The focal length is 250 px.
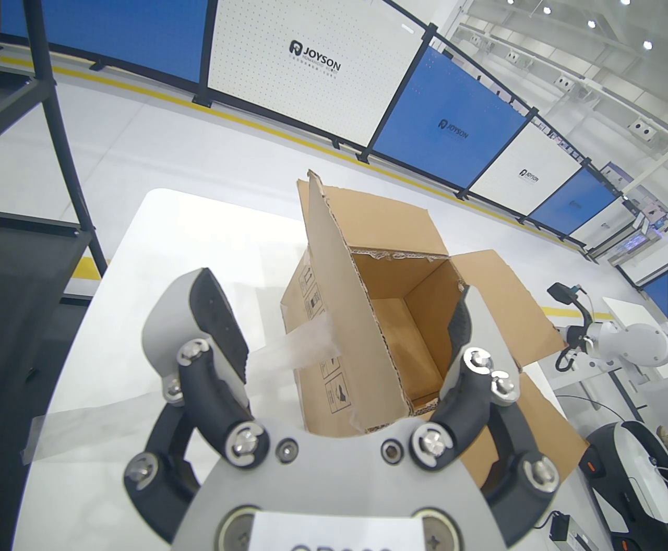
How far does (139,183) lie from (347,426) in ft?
5.06

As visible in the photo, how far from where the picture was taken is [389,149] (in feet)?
8.19

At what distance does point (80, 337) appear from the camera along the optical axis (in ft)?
0.97

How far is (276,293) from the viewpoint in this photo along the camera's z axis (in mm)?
462

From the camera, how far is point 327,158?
2190 millimetres

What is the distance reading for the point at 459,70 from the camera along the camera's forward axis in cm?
200.0

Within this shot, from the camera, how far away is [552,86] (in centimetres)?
322.1

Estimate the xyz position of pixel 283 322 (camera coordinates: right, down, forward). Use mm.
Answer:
(-97, 81, 435)

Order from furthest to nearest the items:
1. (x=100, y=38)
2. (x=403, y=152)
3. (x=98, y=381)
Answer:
1. (x=403, y=152)
2. (x=100, y=38)
3. (x=98, y=381)

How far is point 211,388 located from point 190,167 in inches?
68.31

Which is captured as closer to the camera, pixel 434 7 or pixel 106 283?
pixel 106 283

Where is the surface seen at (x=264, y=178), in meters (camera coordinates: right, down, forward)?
(-0.504, -0.661, 1.661)

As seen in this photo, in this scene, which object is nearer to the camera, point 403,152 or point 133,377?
point 133,377

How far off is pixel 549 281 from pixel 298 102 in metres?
3.18

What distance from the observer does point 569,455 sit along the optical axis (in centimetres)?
27.3

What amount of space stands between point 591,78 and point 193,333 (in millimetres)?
5666

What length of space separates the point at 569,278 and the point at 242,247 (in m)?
4.15

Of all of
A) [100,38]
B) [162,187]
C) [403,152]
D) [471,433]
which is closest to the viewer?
[471,433]

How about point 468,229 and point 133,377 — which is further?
point 468,229

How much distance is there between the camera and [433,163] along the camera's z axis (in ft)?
8.84

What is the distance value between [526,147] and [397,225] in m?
3.24

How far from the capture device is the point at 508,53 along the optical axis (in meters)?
3.13

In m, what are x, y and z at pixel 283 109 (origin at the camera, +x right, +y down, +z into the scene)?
(-0.468, -1.395, 2.036)
